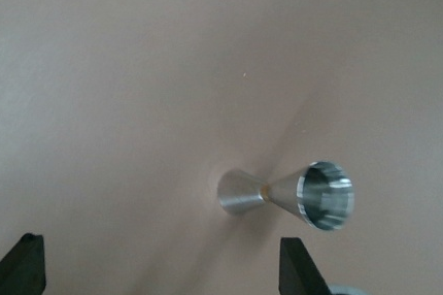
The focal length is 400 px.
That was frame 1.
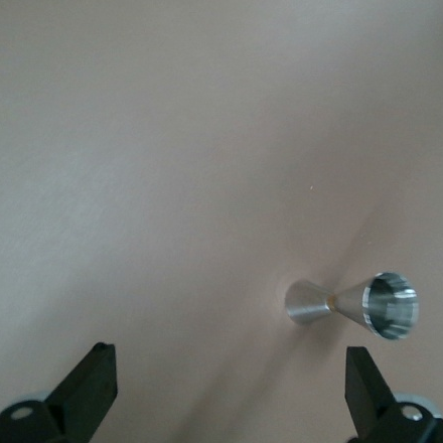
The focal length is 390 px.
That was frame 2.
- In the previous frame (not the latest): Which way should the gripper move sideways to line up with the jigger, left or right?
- right
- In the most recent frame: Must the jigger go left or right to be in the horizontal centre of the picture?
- left
